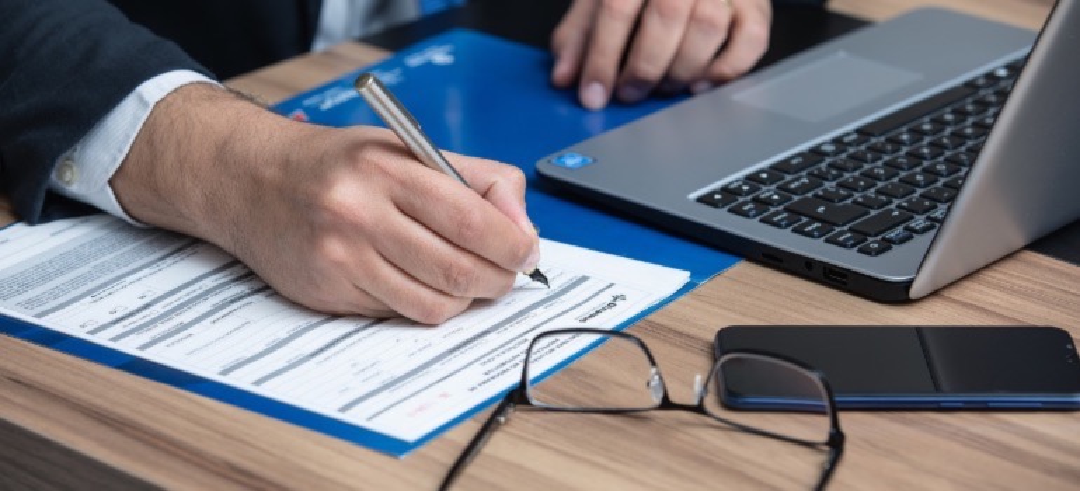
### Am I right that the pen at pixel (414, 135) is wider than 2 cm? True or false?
false

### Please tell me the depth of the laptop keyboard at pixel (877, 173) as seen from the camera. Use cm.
Estimated at 109.9 cm.

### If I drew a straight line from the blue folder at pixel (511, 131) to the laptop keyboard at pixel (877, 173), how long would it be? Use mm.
About 226 mm.

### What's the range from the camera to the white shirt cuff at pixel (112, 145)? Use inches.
The depth is 43.3 in.

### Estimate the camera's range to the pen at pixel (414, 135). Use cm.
It's roughly 98.1 cm from the lens.

